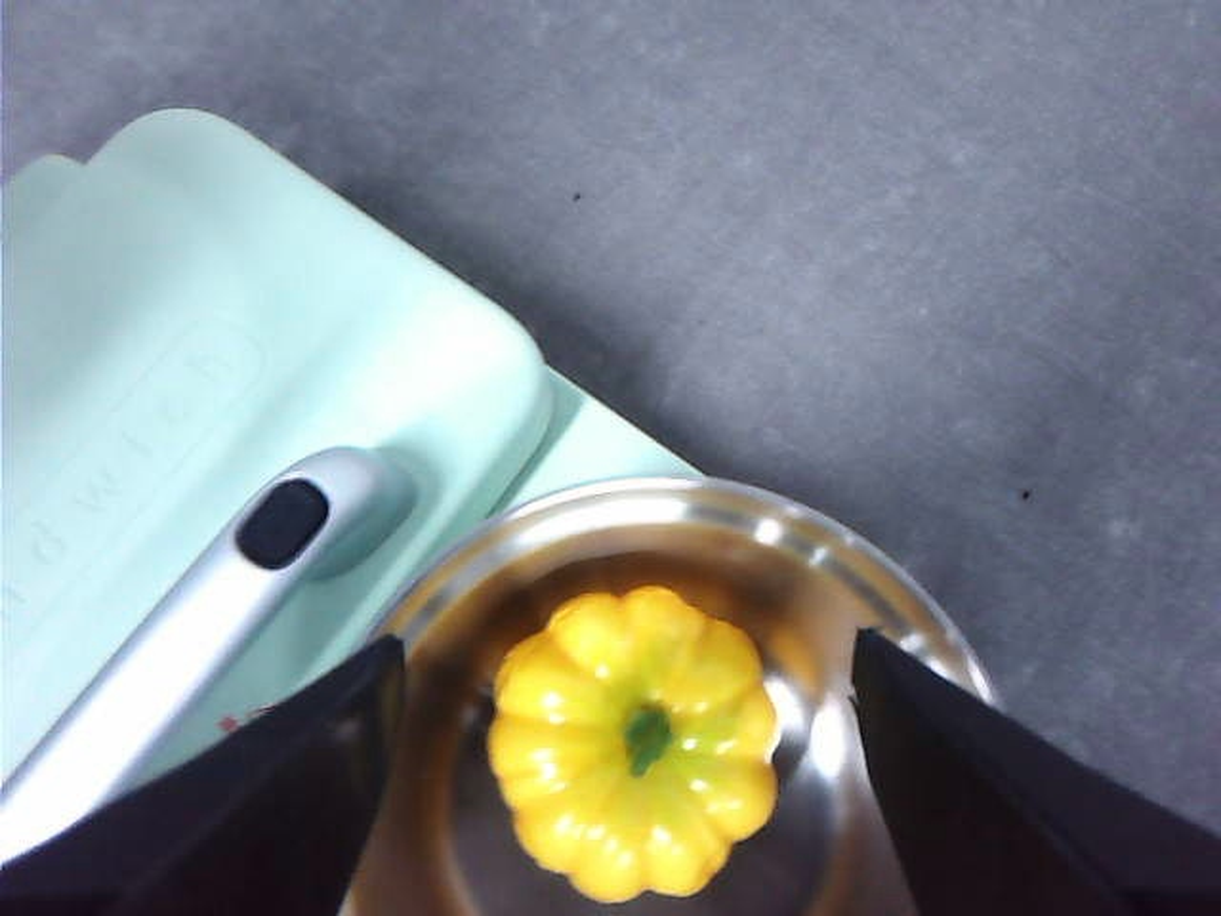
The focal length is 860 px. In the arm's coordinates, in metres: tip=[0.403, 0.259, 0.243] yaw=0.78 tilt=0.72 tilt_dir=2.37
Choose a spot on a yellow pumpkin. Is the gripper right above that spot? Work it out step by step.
Yellow pumpkin: pixel (634, 741)
Going straight down, the gripper lands at: (628, 707)
Gap right in the picture ≈ 0.002 m
Gap up in the picture ≈ -0.008 m
Picture right, in the arm's axes = (cos(yaw), sin(yaw)) = (cos(0.78), sin(0.78)) = (0.711, 0.703)
Picture up, in the arm's axes = (-sin(yaw), cos(yaw)) = (-0.703, 0.711)
Move = gap right * picture right + gap up * picture up = 0.002 * (0.711, 0.703) + (-0.008) * (-0.703, 0.711) = (0.007, -0.004) m
Goal = tip + move = (0.403, 0.259) + (0.007, -0.004) = (0.410, 0.255) m
Length of the move = sqrt(0.007^2 + (-0.004)^2) = 0.008 m
Lined up (within 0.02 m)? 0.008 < 0.02, so yes
